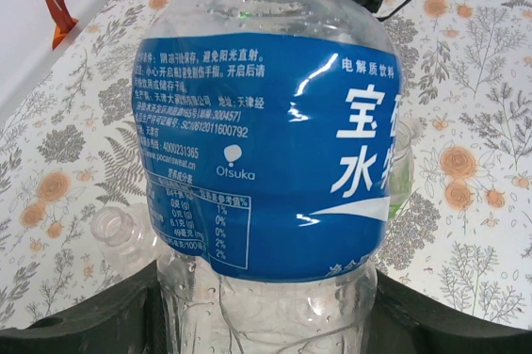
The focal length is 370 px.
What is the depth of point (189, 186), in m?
0.076
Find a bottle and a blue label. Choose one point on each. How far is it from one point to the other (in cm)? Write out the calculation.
Bottle: at (267, 82), depth ≈ 6.2 cm
Blue label: at (266, 131), depth ≈ 6.4 cm
Difference across the image ≈ 0.8 cm
Depth difference = 6.4 - 6.2 = 0.2 cm
Total distance = √(difference across the image² + depth difference²) = √(0.8² + 0.2²) = 0.8 cm
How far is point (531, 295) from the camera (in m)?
0.363
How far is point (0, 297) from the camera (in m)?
0.410
